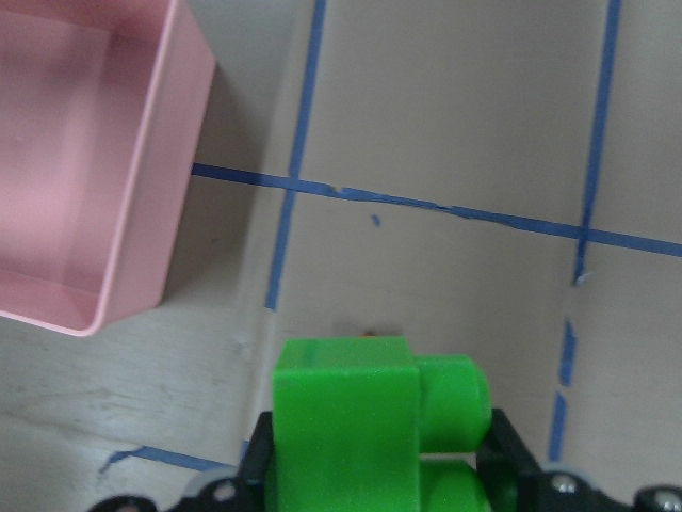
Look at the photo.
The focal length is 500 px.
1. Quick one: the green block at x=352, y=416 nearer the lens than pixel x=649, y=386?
yes
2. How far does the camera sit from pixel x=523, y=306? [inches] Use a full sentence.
From the lens, pixel x=523, y=306 is about 15.3 inches away.
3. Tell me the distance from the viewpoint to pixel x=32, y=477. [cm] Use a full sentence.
Pixel x=32, y=477 has a depth from the camera of 41.4 centimeters.
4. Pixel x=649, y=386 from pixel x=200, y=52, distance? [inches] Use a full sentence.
The Euclidean distance from pixel x=649, y=386 to pixel x=200, y=52 measures 16.8 inches.
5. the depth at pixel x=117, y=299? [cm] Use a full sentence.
Pixel x=117, y=299 is at a depth of 32.3 centimeters.
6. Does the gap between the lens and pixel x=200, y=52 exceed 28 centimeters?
yes
